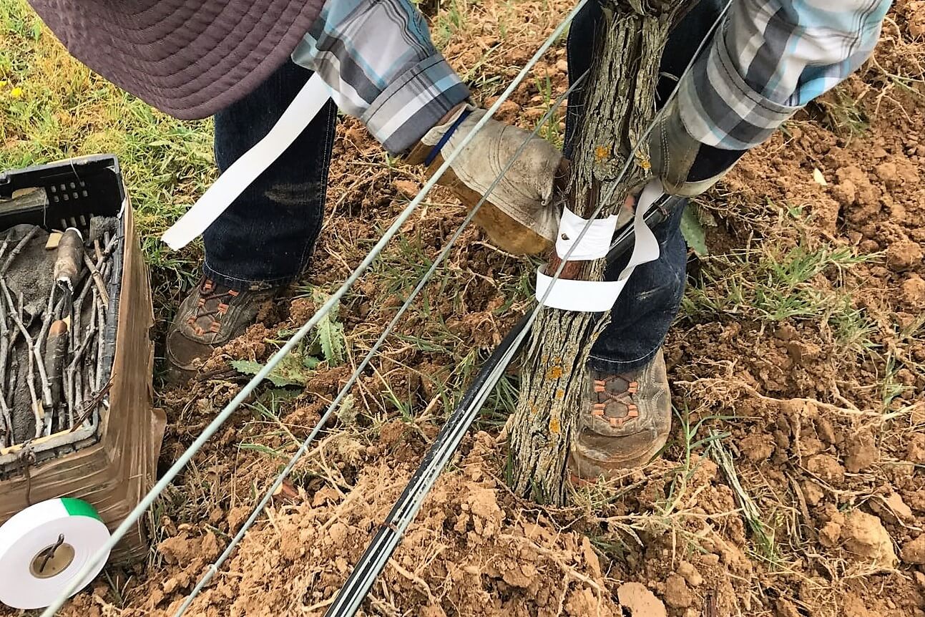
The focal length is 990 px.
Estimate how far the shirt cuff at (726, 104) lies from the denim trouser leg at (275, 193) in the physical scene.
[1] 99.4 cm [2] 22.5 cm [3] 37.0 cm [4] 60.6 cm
[4]
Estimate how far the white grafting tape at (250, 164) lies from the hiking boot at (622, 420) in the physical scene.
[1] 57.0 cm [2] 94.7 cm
[1]
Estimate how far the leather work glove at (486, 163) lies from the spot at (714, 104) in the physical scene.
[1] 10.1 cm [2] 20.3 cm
[2]
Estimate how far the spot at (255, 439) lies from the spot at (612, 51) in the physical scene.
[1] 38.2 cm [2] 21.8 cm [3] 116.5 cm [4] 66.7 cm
[4]
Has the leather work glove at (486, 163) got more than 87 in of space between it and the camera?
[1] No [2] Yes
[1]
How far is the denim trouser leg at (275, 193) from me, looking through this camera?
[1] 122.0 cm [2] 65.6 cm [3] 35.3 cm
[1]
